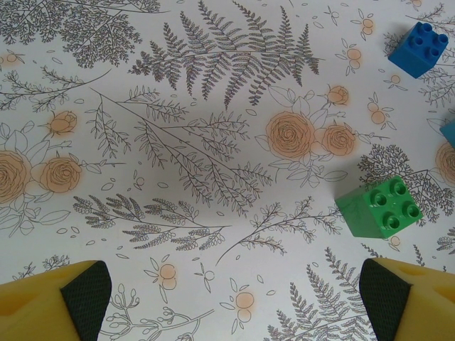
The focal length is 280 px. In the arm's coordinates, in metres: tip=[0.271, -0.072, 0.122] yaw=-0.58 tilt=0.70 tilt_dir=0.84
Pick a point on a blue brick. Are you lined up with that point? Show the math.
Blue brick: pixel (421, 47)
Spot straight below the gripper: (215, 253)
Gap right in the image ≈ 0.171 m
Gap up in the image ≈ 0.162 m
Image right, in the arm's axes = (cos(yaw), sin(yaw)) = (cos(-0.58), sin(-0.58)) = (0.836, -0.548)
Image up, in the arm's axes = (-sin(yaw), cos(yaw)) = (0.548, 0.836)
Move = gap right · image right + gap up · image up = 0.171 · (0.836, -0.548) + 0.162 · (0.548, 0.836) = (0.232, 0.042) m
New position = tip + move = (0.271, -0.072) + (0.232, 0.042) = (0.503, -0.030) m
Length of the move = √(0.232² + 0.042²) = 0.236 m
Lined up (within 0.02 m)? 0.236 ≥ 0.02, so no
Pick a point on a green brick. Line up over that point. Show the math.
Green brick: pixel (378, 211)
Spot straight below the gripper: (215, 253)
Gap right in the image ≈ 0.103 m
Gap up in the image ≈ 0.026 m
Image right, in the arm's axes = (cos(yaw), sin(yaw)) = (cos(-0.58), sin(-0.58)) = (0.836, -0.548)
Image up, in the arm's axes = (-sin(yaw), cos(yaw)) = (0.548, 0.836)
Move = gap right · image right + gap up · image up = 0.103 · (0.836, -0.548) + 0.026 · (0.548, 0.836) = (0.100, -0.035) m
New position = tip + move = (0.271, -0.072) + (0.100, -0.035) = (0.371, -0.107) m
Length of the move = √(0.100² + (-0.035)²) = 0.106 m
Lined up already (within 0.02 m)? 0.106 ≥ 0.02, so no
